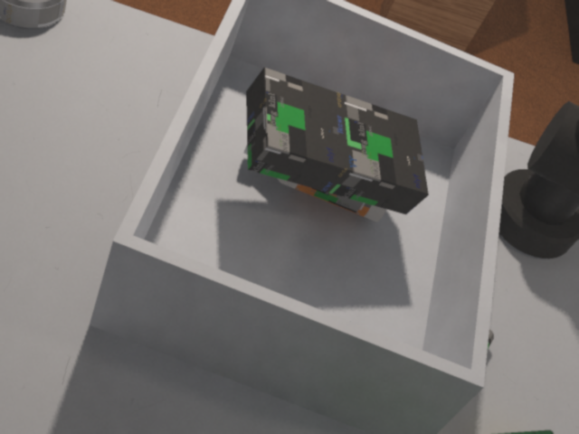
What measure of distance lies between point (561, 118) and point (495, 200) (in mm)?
139

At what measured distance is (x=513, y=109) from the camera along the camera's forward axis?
7.665ft

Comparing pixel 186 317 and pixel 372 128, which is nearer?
pixel 186 317

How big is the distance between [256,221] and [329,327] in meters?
0.219

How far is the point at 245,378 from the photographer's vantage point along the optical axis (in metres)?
0.750

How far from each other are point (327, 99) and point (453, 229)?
18.7 centimetres

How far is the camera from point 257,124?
0.794 m

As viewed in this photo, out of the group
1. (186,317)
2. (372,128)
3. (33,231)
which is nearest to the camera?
(186,317)

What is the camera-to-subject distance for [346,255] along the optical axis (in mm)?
878

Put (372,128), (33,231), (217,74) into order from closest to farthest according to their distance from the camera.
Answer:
(33,231) → (372,128) → (217,74)

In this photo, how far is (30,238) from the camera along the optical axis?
2.558 ft

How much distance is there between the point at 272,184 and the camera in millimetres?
905

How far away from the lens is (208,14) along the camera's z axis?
2185 millimetres

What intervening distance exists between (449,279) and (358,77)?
268mm

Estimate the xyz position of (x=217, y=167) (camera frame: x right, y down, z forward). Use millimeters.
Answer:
(-72, -49, 895)

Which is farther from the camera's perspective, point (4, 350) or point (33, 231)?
point (33, 231)

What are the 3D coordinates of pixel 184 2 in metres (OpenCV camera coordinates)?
(-0.257, -0.523, 2.183)

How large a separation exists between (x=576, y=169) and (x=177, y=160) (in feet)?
1.277

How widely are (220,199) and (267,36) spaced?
212 mm

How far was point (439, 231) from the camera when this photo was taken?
3.078ft

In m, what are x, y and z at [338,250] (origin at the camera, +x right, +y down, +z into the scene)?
(0.048, 0.032, 0.879)

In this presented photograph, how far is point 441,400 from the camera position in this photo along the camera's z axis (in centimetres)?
70.7
